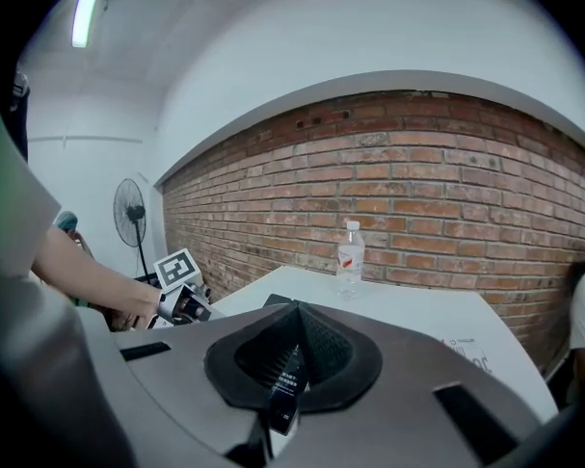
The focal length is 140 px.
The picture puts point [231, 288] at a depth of 97.8 cm.
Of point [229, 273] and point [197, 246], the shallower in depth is point [229, 273].
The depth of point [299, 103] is 45.7 cm.
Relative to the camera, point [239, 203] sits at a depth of 79.5 cm.
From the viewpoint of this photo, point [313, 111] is 49.7 cm away.
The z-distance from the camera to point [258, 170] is 69.1 cm.
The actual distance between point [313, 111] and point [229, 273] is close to 104.4 cm.
